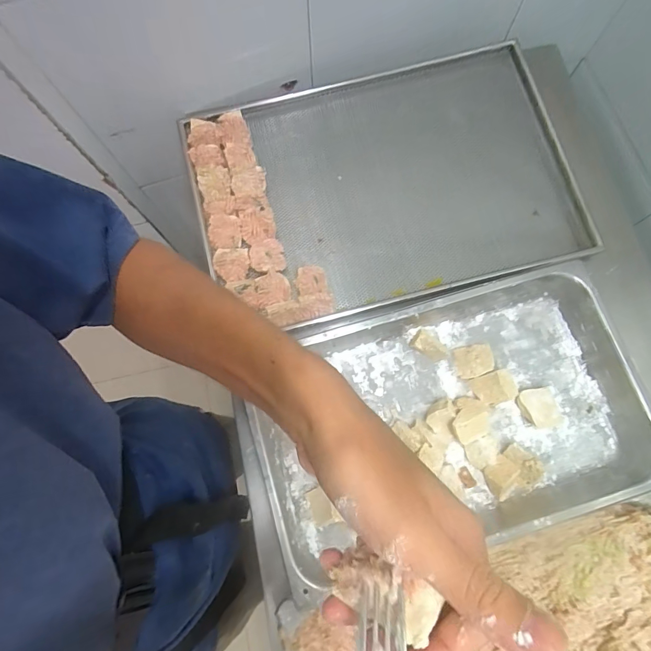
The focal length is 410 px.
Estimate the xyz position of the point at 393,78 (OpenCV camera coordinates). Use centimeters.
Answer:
(12.3, -44.6, 73.7)

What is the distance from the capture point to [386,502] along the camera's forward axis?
0.580 feet

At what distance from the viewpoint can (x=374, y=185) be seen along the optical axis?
0.712 meters

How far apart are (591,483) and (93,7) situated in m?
0.927

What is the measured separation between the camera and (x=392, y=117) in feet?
2.400

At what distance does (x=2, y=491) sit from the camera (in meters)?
0.210

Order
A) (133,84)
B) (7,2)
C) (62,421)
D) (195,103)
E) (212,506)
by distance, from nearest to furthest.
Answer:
(62,421) → (212,506) → (7,2) → (133,84) → (195,103)

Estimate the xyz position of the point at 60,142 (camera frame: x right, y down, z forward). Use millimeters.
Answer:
(-391, -271, 603)

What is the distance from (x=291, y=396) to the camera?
218mm

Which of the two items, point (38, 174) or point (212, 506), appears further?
point (212, 506)

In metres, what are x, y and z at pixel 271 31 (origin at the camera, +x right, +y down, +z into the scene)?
(-0.094, -0.511, 0.710)

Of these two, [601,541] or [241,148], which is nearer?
[601,541]

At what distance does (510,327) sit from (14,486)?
2.067ft

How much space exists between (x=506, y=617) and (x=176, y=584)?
33.7 cm

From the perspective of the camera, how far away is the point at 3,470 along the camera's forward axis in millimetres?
216

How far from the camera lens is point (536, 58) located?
2.617 ft

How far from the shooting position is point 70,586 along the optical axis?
0.827 feet

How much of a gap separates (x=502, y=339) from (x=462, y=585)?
52.2cm

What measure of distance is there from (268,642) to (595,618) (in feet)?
4.629

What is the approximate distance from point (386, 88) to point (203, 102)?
0.336 m

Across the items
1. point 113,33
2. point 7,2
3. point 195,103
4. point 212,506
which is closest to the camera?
point 212,506

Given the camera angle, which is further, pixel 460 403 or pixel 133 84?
pixel 133 84

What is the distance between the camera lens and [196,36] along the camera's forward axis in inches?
25.23
